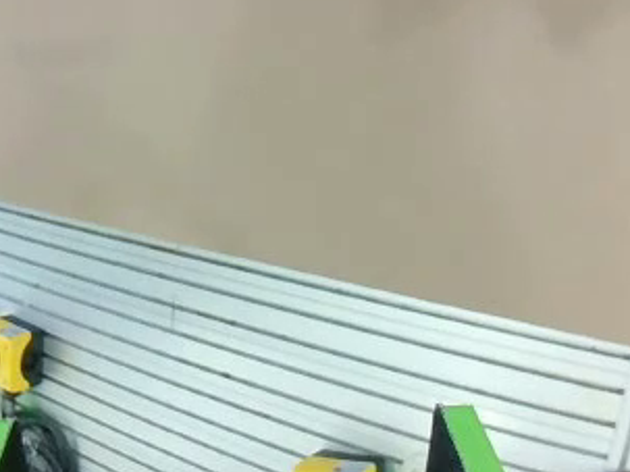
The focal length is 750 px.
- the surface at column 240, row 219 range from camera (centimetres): 59.0
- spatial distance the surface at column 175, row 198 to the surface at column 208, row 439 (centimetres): 32.7
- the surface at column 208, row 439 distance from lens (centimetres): 81.8
